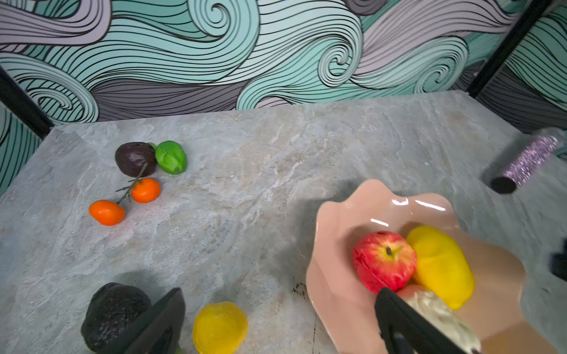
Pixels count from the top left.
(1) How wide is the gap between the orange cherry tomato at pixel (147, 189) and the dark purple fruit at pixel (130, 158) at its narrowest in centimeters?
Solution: 1.6 centimeters
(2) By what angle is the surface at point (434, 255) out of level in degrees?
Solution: 31°
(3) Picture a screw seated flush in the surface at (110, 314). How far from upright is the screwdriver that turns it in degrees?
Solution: 5°
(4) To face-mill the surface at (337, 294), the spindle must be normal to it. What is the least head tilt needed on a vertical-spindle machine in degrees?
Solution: 38°
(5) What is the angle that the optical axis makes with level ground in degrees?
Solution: 49°
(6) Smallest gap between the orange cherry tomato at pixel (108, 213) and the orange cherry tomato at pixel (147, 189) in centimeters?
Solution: 2.1 centimeters
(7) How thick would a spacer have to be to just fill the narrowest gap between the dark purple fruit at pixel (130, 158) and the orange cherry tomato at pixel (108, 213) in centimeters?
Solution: 6.0 centimeters
